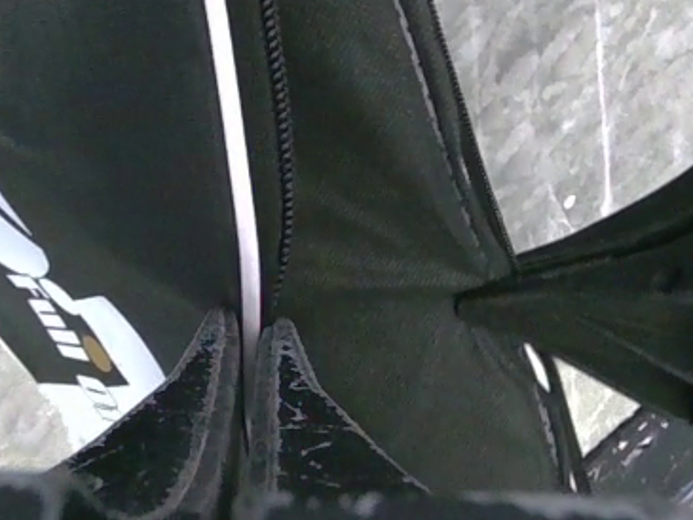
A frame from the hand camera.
Operator: Estimate the distance between the camera and the spot at pixel column 126, row 435. (in inches) Return JSON.
Robot: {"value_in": 3.5}
Operator: How far apart, point to point, are the spot at pixel column 255, row 325 and the spot at pixel column 154, row 260 in inches? Return JSON.
Robot: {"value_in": 2.0}
Operator: So which is further, the spot at pixel column 6, row 418 or the spot at pixel column 154, row 260? Return JSON.
Robot: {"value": "spot at pixel column 6, row 418"}
Operator: Is the spot at pixel column 139, row 120 or the spot at pixel column 255, row 325 the nearer one? Return JSON.
Robot: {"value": "spot at pixel column 255, row 325"}
Operator: Estimate the distance between the camera and the spot at pixel column 33, row 90. (in inches) Return JSON.
Robot: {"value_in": 6.8}
